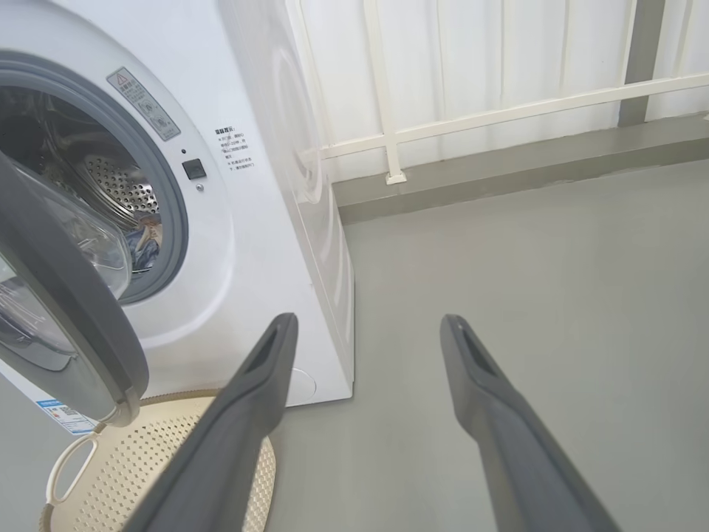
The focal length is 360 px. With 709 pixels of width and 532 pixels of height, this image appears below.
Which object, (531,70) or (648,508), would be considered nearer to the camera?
(648,508)

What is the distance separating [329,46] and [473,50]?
0.466 m

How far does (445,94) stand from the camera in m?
1.272

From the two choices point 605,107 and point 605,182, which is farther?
point 605,107

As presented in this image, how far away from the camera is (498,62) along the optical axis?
123.0 centimetres

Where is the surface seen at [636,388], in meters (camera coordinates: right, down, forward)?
(0.464, 0.201, 0.570)

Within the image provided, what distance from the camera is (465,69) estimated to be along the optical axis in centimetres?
124.7

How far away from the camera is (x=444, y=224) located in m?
1.188

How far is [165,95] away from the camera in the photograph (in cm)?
40.4

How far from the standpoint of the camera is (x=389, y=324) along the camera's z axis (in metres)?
0.836

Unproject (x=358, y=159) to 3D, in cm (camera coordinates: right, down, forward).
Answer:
(1.1, -41.0, 143.9)

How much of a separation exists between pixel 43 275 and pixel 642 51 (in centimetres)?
168.1

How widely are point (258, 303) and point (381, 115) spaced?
972mm

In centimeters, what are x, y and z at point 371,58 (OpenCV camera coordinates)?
(5.2, -65.5, 119.8)

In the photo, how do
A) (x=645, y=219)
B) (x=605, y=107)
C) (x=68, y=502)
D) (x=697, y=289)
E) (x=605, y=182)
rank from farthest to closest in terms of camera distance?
(x=605, y=107)
(x=605, y=182)
(x=645, y=219)
(x=697, y=289)
(x=68, y=502)

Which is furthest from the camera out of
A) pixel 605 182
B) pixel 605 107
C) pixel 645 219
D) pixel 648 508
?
pixel 605 107

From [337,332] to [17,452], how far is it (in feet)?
2.537

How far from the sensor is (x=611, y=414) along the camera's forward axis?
0.543 meters

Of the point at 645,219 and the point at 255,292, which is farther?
the point at 645,219

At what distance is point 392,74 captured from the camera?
1.261m

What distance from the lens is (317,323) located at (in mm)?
552

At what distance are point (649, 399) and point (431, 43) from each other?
1162 mm

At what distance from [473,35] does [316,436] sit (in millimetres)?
1262
